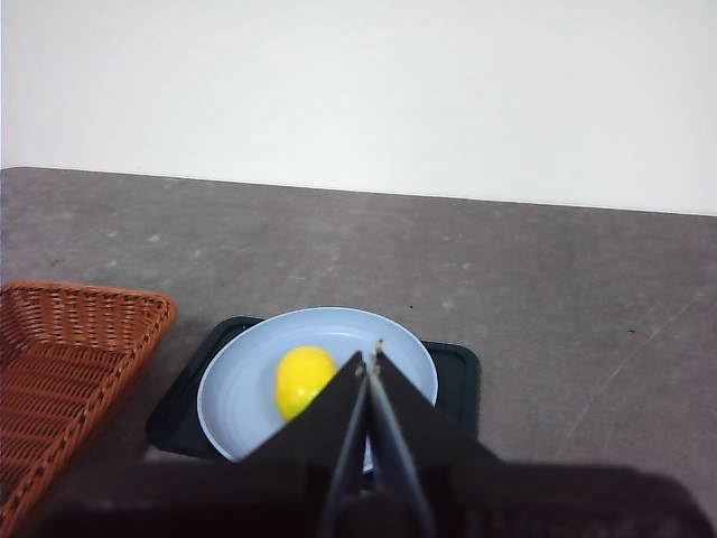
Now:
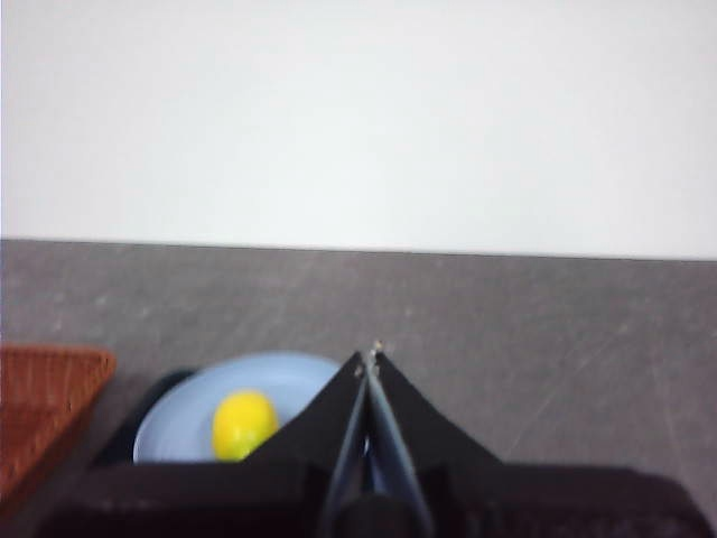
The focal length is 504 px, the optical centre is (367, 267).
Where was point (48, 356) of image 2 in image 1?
[109, 299]
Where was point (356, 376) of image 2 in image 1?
on the gripper
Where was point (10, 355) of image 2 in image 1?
[71, 294]
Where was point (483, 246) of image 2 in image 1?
[546, 196]
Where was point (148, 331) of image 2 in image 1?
[202, 273]
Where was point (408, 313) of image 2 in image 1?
[466, 267]
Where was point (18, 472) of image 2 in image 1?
[87, 418]
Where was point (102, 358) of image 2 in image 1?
[163, 303]
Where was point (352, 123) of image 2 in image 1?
[414, 57]
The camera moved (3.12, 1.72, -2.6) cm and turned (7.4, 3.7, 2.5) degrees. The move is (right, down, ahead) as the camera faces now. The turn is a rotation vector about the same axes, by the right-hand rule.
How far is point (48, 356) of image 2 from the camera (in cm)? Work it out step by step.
Same point in image 1: (109, 299)
Lens distortion: small
Corrected for the turn = (109, 299) rotated by (-7.4, -3.7, -2.5) degrees = (64, 380)
Disparity in y = 380 − 356 = 24 px
Pixels from centre = 380 − 267 = 113 px
Depth = (focal length × move down − pixels from centre × move ahead) / disparity = (504 × 1.72 − 113 × (-2.6)) / 24 = (866.88 − (-293.8)) / 24 = 1160.68 / 24 = 48.4 cm
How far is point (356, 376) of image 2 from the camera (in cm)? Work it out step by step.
Same point in image 1: it moves with the camera, so can't triangulate
Depth ≈ 11.1 cm
